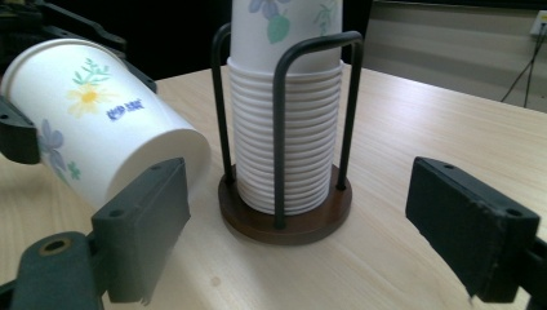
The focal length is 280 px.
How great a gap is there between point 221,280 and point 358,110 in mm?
282

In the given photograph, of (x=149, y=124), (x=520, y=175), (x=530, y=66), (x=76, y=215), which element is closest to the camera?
(x=149, y=124)

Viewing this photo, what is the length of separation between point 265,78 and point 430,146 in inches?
8.92

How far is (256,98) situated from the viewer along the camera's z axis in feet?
0.52

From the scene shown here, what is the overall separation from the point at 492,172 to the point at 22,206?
1.331 ft

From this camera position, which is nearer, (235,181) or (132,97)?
(132,97)

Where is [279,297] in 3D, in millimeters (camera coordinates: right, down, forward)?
(4, 82, 161)

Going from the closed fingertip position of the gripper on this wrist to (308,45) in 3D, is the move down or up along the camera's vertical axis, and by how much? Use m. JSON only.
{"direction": "up", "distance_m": 0.057}

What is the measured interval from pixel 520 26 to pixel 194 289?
1515 millimetres

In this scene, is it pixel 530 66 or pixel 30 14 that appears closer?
pixel 30 14

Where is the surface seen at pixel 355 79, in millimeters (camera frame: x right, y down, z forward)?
(52, -47, 176)

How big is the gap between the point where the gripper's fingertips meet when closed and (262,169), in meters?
0.07

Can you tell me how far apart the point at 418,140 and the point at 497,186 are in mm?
87

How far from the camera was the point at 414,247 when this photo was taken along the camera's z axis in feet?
0.62

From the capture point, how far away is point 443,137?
0.31 metres

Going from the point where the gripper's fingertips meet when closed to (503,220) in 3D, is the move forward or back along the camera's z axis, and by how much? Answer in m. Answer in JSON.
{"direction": "back", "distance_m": 0.049}

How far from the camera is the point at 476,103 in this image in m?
0.39

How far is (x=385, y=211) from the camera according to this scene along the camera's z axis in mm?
217

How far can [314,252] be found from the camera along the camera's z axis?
0.19m

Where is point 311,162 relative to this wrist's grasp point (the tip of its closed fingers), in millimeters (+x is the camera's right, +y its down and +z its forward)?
(16, -2, 67)

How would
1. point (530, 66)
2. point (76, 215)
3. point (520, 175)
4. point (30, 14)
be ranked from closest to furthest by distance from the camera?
1. point (30, 14)
2. point (76, 215)
3. point (520, 175)
4. point (530, 66)

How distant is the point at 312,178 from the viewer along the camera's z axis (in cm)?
18.8

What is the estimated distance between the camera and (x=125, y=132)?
11.0 centimetres

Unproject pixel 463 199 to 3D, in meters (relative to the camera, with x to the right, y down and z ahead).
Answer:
(0.051, 0.012, 0.074)

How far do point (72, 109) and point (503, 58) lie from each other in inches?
61.19

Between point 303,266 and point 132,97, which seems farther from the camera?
point 303,266

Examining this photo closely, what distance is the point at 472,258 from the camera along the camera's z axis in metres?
0.07
